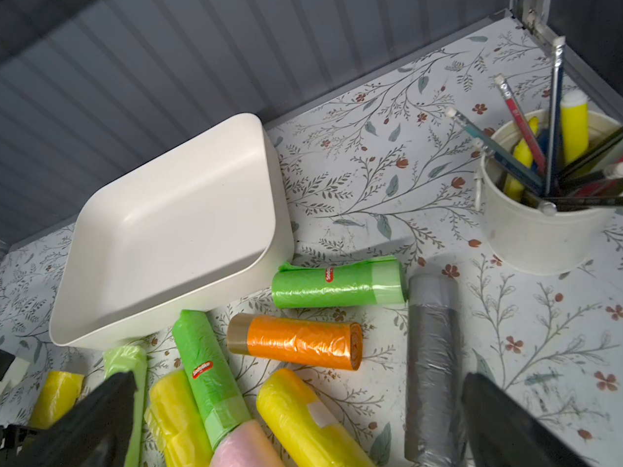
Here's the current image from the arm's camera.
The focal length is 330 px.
Query: To slide the dark grey roll at (435, 433) horizontally in the image until it touches the orange roll at (284, 339), which way does the dark grey roll at (435, 433) move, left or right?
A. right
B. left
Result: B.
Query: If motion from the orange roll at (284, 339)'s position to the dark grey roll at (435, 433)'s position continued one more equal step, would it end up to the right or left of the dark grey roll at (435, 433)?
A. right
B. left
Result: A.
